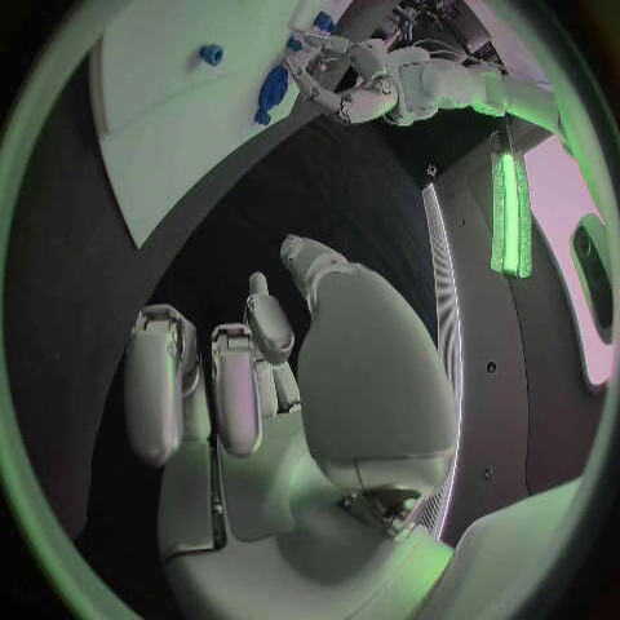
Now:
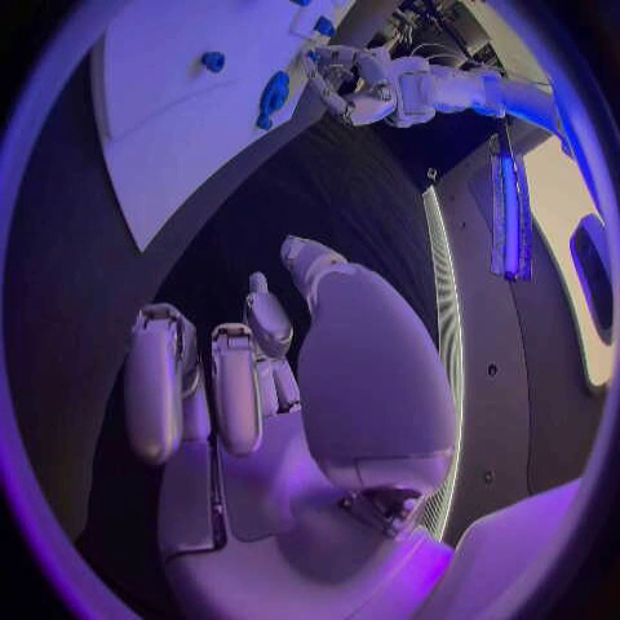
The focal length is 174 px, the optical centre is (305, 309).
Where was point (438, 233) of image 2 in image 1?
[438, 232]
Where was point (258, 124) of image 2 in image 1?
[257, 119]
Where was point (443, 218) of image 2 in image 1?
[443, 217]
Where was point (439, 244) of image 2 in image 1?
[439, 245]
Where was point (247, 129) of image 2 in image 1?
[245, 124]
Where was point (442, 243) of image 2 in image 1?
[442, 243]
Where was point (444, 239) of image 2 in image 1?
[444, 238]
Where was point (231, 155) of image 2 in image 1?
[229, 151]
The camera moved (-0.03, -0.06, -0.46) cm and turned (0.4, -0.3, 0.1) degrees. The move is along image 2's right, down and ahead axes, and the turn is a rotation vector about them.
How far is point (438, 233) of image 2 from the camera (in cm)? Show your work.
Same point in image 1: (438, 232)
Lens distortion: too large to triangulate
Estimated depth: about 198.8 cm
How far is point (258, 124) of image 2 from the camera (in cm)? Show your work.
Same point in image 1: (257, 119)
Lens distortion: too large to triangulate
Estimated depth: about 21.0 cm
